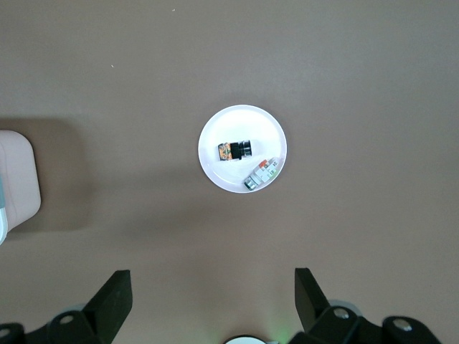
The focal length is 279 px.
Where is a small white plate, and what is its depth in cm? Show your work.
Position in the image: (237, 123)
Edge pixels: (203, 129), (282, 169)
Span in the image = sqrt((282 - 203)^2 + (169 - 129)^2) = 89 px
True span ≈ 18.5 cm
Distance = focal length * true span / span in the image = 279 * 18.5 / 89 = 58.0 cm
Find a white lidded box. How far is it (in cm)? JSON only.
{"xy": [16, 179], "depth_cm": 52.8}
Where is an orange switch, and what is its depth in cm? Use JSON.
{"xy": [236, 150], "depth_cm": 56.6}
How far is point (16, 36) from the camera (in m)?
0.559
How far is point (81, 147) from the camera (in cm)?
60.1
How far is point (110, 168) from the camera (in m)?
0.608
